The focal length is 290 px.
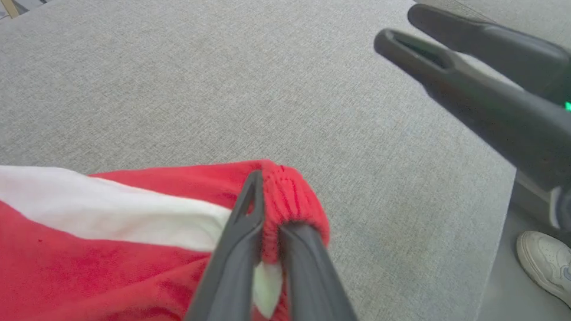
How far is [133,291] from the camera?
11.8cm

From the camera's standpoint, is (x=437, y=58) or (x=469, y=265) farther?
(x=469, y=265)

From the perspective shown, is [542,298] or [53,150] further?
[542,298]

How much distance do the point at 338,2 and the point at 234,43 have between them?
161 mm

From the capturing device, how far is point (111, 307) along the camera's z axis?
4.62 inches

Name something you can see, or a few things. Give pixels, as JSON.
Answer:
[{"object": "gathered waistband", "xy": [291, 192]}]

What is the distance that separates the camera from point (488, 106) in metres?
0.100

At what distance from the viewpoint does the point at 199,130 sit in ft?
0.693

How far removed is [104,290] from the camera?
12.5cm

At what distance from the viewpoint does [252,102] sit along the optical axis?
0.775 feet

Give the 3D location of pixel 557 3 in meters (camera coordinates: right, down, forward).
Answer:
(0.446, -0.257, 0.482)

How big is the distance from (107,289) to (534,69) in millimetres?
220

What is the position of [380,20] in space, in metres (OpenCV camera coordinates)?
(0.112, -0.167, 0.351)

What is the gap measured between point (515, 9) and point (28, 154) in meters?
0.701

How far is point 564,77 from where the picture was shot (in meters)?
0.130

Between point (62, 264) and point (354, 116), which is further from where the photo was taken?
point (354, 116)

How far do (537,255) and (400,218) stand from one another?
1.972ft

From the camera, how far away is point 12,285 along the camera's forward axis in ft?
0.407
